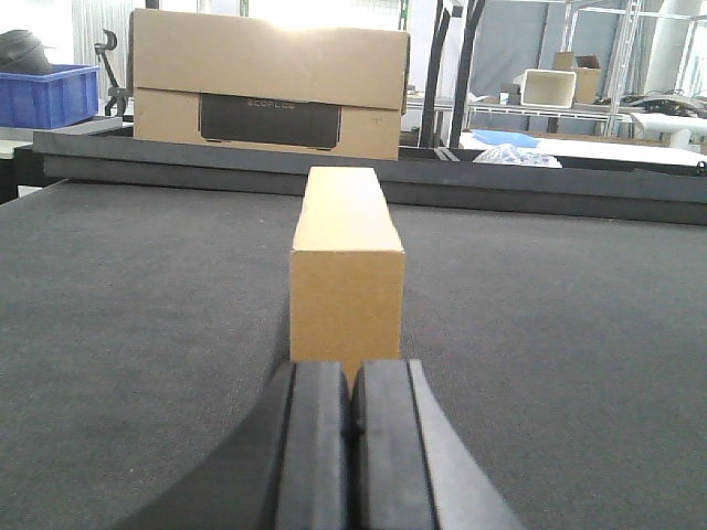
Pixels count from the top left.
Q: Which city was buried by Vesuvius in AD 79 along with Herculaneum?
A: Pompeii
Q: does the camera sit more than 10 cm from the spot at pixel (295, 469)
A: No
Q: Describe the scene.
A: A plain brown box stands on a dark, flat surface in front of a pair of gripper fingers. Behind it are a large cardboard box, a blue crate and metal shelving in what looks like a workshop or lab.
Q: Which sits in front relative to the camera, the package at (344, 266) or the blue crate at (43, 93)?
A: package
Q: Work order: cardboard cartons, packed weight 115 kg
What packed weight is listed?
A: The listed packed weight is 115 kg.
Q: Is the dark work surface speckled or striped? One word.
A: Speckled
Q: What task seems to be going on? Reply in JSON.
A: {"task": "grasping a box"}
